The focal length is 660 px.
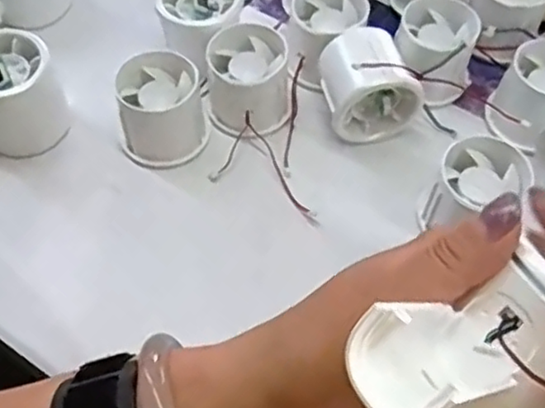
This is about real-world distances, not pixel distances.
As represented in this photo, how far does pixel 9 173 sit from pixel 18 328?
0.097m

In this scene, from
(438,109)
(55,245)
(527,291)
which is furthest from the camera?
(438,109)

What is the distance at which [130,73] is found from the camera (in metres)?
0.406

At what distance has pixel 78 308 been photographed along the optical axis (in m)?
0.396

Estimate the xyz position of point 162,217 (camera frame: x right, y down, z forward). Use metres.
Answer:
(-0.069, 0.008, 0.409)

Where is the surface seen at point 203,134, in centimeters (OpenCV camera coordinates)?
(-4.5, -4.5, 42.5)

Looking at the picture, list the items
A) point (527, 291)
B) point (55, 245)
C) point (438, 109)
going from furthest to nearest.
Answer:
point (438, 109) → point (55, 245) → point (527, 291)

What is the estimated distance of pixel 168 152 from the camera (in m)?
0.420

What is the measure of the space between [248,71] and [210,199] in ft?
0.278

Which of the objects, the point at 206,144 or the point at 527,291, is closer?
the point at 527,291

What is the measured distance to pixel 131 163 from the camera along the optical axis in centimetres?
42.0

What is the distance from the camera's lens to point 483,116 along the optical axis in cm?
44.3

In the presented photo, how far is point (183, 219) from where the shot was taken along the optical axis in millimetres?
410

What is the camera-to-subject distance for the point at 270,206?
40.9 cm

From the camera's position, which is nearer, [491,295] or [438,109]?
[491,295]

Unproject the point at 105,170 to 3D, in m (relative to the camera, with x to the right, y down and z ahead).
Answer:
(-0.106, -0.021, 0.416)

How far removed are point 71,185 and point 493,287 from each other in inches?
11.02

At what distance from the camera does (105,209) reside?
408mm

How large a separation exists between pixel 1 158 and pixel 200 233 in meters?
0.137

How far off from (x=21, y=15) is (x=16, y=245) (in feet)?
0.606

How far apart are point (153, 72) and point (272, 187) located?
104 mm

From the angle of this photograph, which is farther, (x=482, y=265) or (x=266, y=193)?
(x=266, y=193)

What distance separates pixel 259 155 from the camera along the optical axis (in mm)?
418
